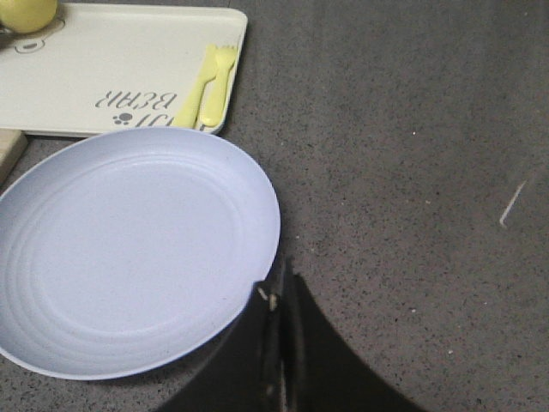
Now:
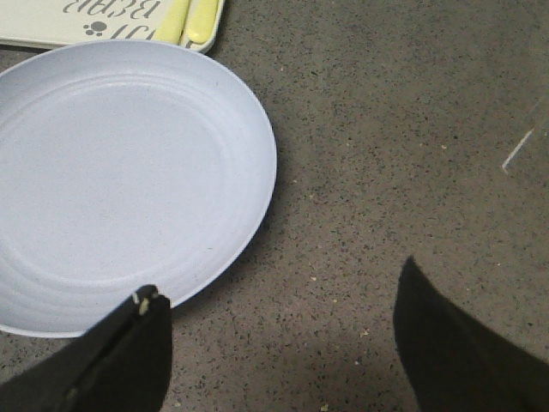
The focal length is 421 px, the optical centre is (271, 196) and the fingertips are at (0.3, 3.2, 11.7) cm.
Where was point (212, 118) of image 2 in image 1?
[223, 187]
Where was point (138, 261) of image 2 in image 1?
[162, 312]
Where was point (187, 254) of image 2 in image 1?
[204, 305]
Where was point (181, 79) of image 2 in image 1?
[196, 156]
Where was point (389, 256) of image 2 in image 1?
[385, 299]
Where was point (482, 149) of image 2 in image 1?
[462, 202]
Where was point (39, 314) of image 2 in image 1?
[74, 362]
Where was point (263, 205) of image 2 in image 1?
[269, 259]
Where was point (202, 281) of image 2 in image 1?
[218, 327]
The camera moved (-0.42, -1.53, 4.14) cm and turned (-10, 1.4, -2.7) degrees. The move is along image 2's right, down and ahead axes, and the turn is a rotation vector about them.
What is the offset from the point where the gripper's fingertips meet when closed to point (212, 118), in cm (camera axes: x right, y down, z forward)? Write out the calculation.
Match in image 1: (223, 187)
Lens distortion: small
Corrected for the turn = (223, 187) rotated by (10, -1.4, 2.7) degrees = (214, 110)
Shift in y = 110 − 118 = -8 px, too small to triangulate
Depth ≈ 32.2 cm
Right of the camera = (x − centre x) × depth ÷ focal length = (212 − 271) × 32.2 ÷ 421 = -4.5 cm
Down from the camera = (y − centre y) × depth ÷ focal length = (118 − 196) × 32.2 ÷ 421 = -6.0 cm
Offset = (right, down, depth) − fingertips = (-4.5, -6.0, 32.2) − (0.3, 3.2, 11.7) = (-4.8, -9.2, 20.5) cm
Would the fingertips close on that exact spot? no
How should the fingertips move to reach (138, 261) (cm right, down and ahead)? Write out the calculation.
Match in image 1: (162, 312)
Lens distortion: small
Corrected for the turn = (162, 312) rotated by (10, -1.4, 2.7) degrees = (151, 231)
Shift in y = 231 − 261 = -30 px
Pixels from centre = 231 − 196 = 35 px
Depth = (focal length × move down − pixels from centre × move ahead) ÷ shift = (421 × (-1.53) − 35 × 4.14) ÷ (-30) = (-644.13 − 144.9) ÷ (-30) = -789.03 ÷ (-30) = 26.3 cm
Right of the camera = (x − centre x) × depth ÷ focal length = (138 − 271) × 26.3 ÷ 421 = -8.3 cm
Down from the camera = (y − centre y) × depth ÷ focal length = (261 − 196) × 26.3 ÷ 421 = 4.1 cm
Offset = (right, down, depth) − fingertips = (-8.3, 4.1, 26.3) − (0.3, 3.2, 11.7) = (-8.6, 0.9, 14.6) cm
Would the fingertips close on that exact spot? no
